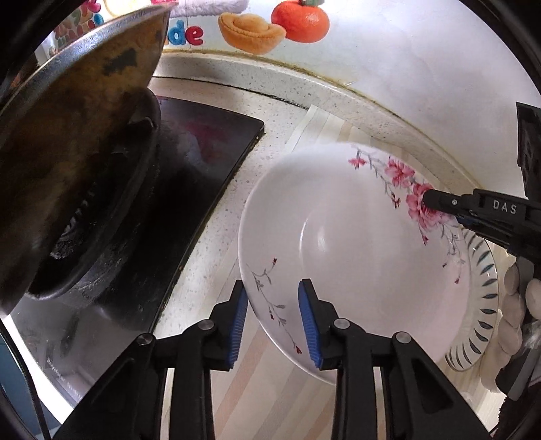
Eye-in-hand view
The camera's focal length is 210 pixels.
pixel of the black gas hob:
<189, 189>
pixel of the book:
not in the image
the spot at pixel <195, 292> camera depth:
6.1 in
